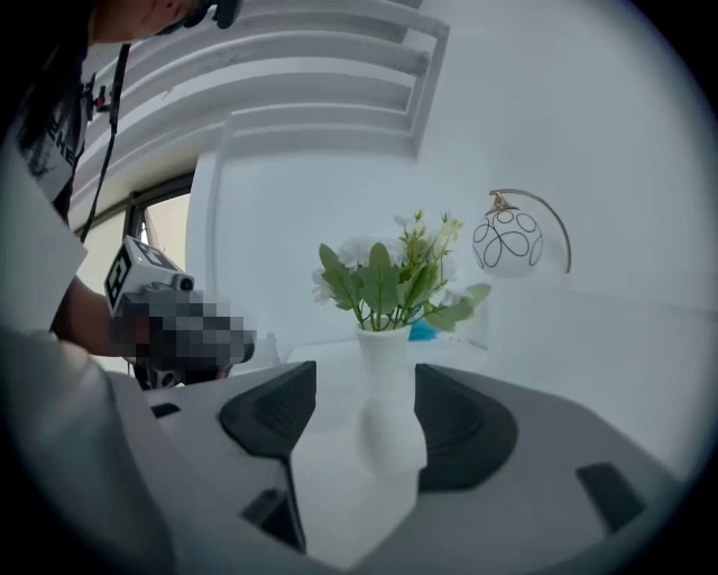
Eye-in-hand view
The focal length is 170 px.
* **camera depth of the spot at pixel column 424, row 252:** 152 millimetres
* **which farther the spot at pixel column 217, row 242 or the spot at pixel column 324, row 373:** the spot at pixel column 217, row 242
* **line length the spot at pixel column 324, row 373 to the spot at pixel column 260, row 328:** 347 millimetres
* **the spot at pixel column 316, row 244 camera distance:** 633 millimetres
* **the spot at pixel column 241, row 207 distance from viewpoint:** 570 millimetres
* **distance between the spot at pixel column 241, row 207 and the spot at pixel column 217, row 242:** 173 millimetres
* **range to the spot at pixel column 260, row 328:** 594 millimetres
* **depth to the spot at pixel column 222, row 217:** 555 millimetres
